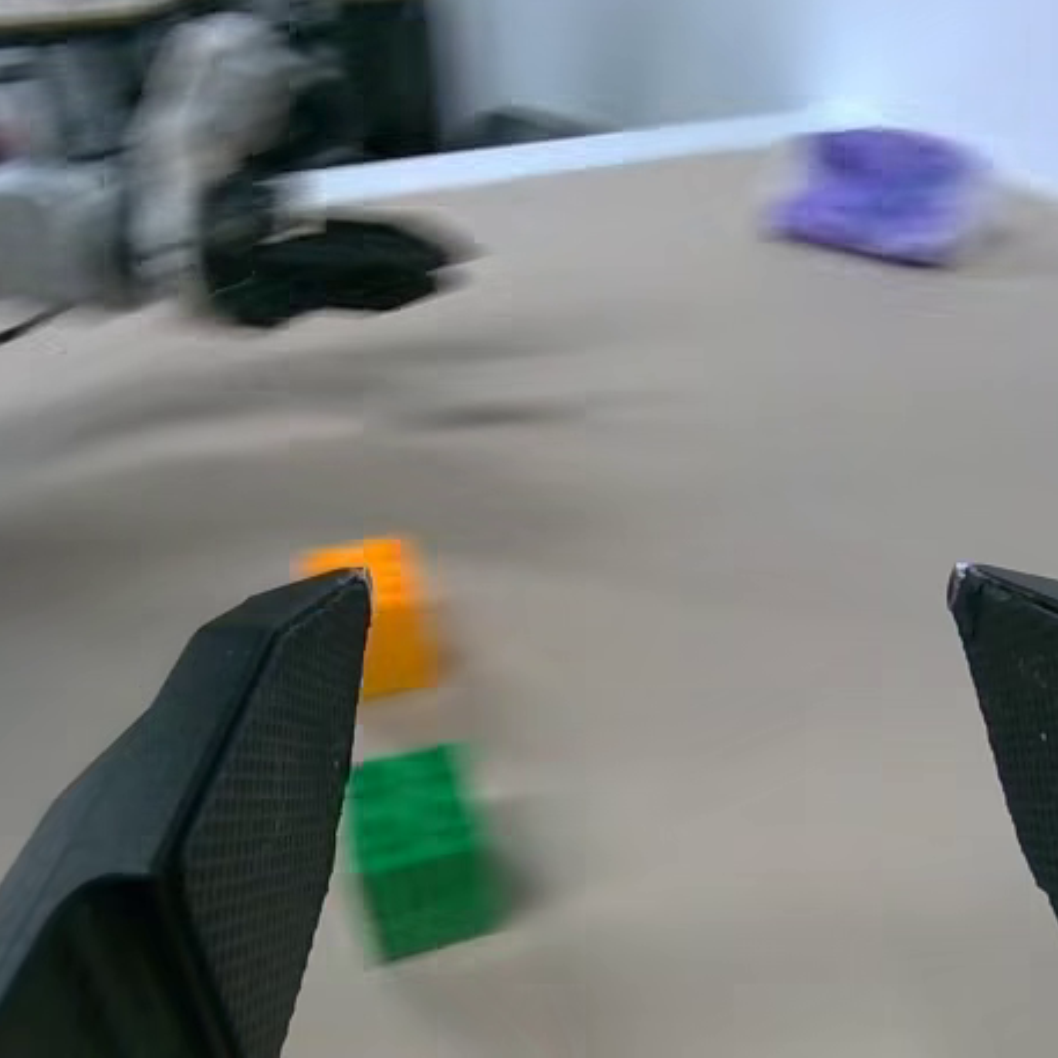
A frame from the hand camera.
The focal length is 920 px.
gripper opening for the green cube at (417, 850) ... 2.6 cm
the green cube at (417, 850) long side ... 4.2 cm
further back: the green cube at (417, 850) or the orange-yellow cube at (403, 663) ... The orange-yellow cube
